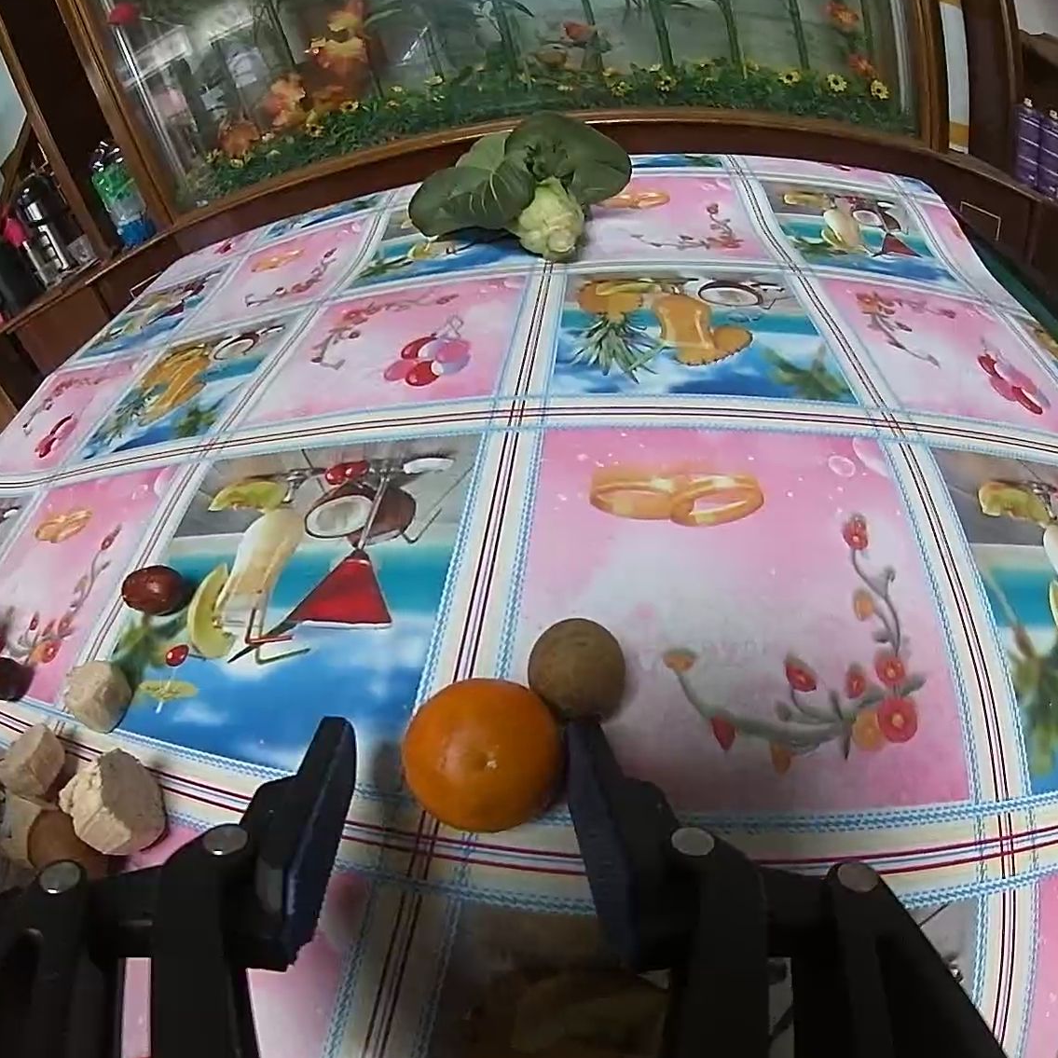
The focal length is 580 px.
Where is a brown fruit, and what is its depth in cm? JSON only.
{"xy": [578, 666], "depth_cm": 11.2}
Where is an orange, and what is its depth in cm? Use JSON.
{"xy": [479, 750], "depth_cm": 10.1}
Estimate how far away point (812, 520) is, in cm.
14.0
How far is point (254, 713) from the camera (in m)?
0.146
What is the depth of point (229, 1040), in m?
0.042
